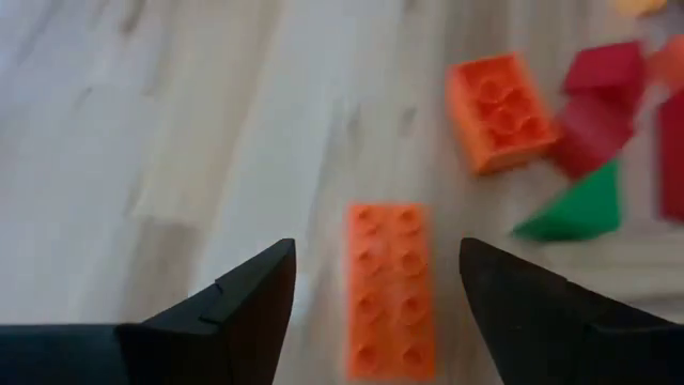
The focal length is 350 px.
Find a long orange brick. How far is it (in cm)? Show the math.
Location: (390, 282)
Opposite edges: (347, 291), (432, 291)
Apparent span = 432 − 347 = 85 px
Actual span ≈ 3.1 cm
Depth = focal length × actual span / apparent span = 350 × 3.1 / 85 = 12.8 cm
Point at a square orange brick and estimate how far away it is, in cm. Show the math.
Location: (501, 110)
Opposite edges: (475, 60), (519, 164)
Apparent span = √((519 − 475)² + (164 − 60)²) = 113 px
Actual span ≈ 5.1 cm
Depth = focal length × actual span / apparent span = 350 × 5.1 / 113 = 15.8 cm
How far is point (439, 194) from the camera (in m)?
0.159
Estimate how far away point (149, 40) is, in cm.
18.7
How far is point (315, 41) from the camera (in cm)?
18.7
